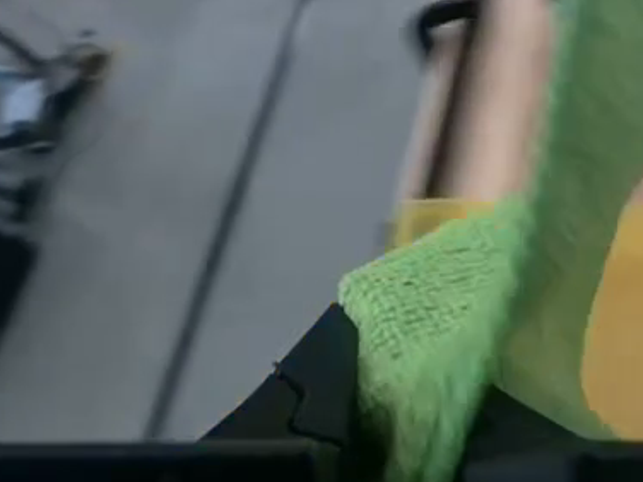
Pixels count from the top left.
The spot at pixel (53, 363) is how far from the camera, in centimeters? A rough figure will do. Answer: 208 cm
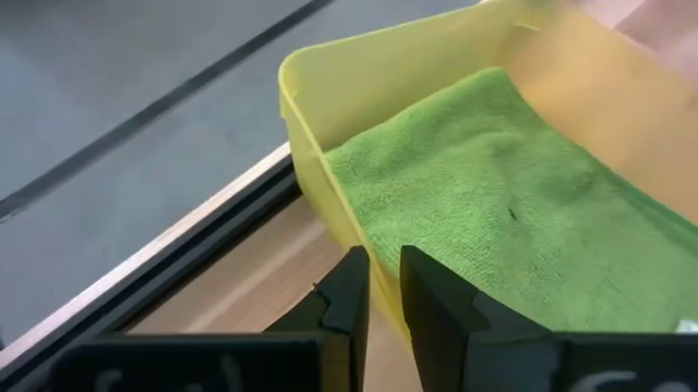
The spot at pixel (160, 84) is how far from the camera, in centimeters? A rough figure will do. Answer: 143 cm
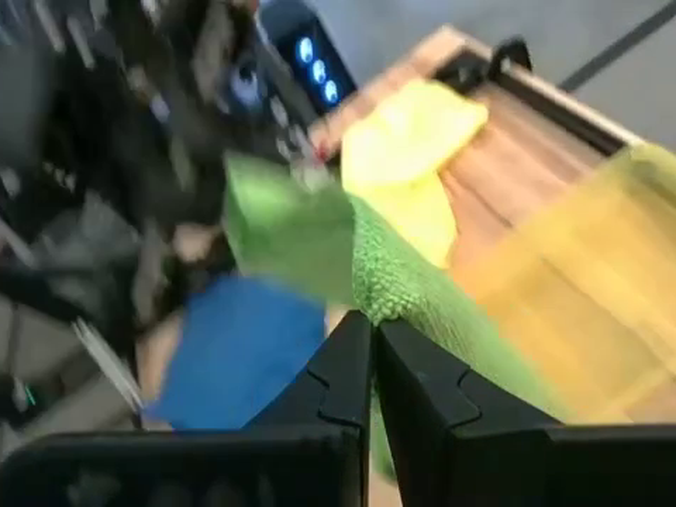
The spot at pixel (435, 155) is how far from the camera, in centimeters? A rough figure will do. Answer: 66 cm
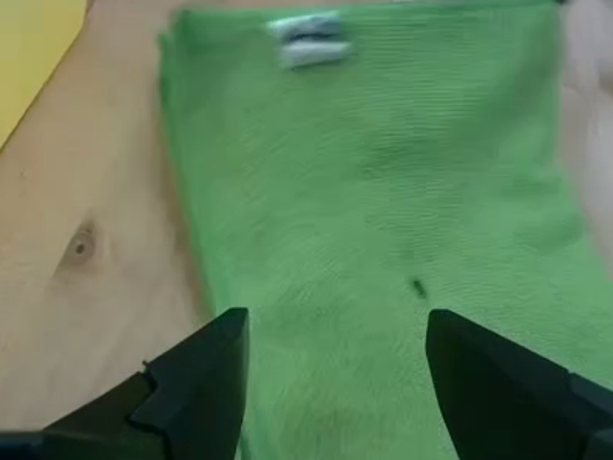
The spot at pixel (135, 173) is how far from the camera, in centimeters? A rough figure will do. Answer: 17 cm
